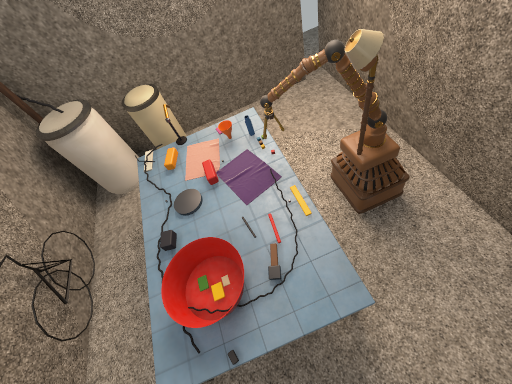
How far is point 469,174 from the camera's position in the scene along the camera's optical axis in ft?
7.491

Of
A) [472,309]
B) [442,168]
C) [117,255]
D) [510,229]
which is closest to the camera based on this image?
[472,309]

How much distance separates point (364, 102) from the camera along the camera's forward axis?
1793 millimetres

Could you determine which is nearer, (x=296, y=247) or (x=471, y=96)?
(x=296, y=247)

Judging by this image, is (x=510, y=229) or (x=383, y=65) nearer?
(x=510, y=229)

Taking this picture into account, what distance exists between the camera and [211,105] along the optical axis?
3779mm

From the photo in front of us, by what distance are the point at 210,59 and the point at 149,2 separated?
873 mm

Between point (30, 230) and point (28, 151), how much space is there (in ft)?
3.244

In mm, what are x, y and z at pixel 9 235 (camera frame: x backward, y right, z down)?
(-2183, -2171, 383)

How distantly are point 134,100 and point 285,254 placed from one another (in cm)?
262.3

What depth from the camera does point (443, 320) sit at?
6.325 feet

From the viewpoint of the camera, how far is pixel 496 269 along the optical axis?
2.028m

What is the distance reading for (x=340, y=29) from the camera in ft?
10.466

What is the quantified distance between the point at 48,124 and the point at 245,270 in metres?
2.749

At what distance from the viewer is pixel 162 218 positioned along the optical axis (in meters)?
2.201

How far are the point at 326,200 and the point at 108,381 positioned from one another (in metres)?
2.705

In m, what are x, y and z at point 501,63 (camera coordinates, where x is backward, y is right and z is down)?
(-1.676, 1.660, -0.869)

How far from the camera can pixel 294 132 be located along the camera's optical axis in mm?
3415

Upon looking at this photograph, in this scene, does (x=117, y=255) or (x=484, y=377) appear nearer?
(x=484, y=377)

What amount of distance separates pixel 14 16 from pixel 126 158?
64.85 inches

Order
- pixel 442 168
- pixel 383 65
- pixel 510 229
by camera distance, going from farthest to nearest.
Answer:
pixel 383 65
pixel 442 168
pixel 510 229

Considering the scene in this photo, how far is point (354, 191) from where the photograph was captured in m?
2.346

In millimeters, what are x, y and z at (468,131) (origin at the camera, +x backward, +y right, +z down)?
(-2112, 1811, -516)
